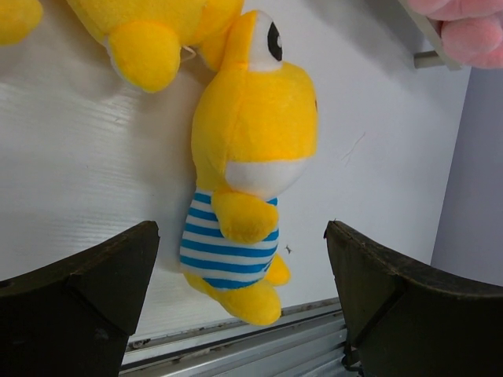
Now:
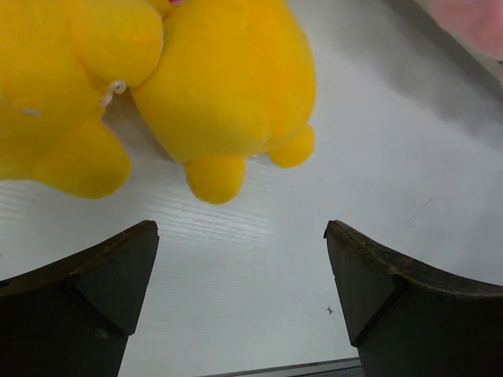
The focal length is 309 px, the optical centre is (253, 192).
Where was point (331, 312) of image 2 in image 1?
[290, 251]
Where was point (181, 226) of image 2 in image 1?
[114, 147]
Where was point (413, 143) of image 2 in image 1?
[340, 76]
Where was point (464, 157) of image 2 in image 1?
[384, 96]
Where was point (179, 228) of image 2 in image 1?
[112, 149]
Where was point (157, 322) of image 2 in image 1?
hidden
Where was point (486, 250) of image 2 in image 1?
[413, 190]
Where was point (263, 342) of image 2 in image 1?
hidden
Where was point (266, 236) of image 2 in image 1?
hidden
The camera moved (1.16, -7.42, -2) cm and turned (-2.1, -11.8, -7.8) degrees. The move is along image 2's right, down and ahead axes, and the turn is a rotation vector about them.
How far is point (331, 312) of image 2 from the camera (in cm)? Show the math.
In image 1: (290, 251)
Lens distortion: small
Without the rotation = (290, 251) rotated by (2.1, 11.8, 7.8) degrees = (348, 251)
Disparity in y = 251 - 312 = -61 px
Pixels from centre = 251 - 192 = 59 px
Depth = (focal length * move down - pixels from centre * move ahead) / disparity = (309 * (-7.42) - 59 * (-2)) / (-61) = (-2292.78 - (-118)) / (-61) = -2174.78 / (-61) = 35.7 cm
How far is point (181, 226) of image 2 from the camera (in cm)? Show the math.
In image 1: (114, 147)
Lens distortion: small
Without the rotation = (114, 147) rotated by (2.1, 11.8, 7.8) degrees = (192, 125)
Disparity in y = 125 - 226 = -101 px
Pixels from centre = 125 - 192 = -67 px
Depth = (focal length * move down - pixels from centre * move ahead) / disparity = (309 * (-7.42) - (-67) * (-2)) / (-101) = (-2292.78 - 134) / (-101) = -2426.78 / (-101) = 24.0 cm
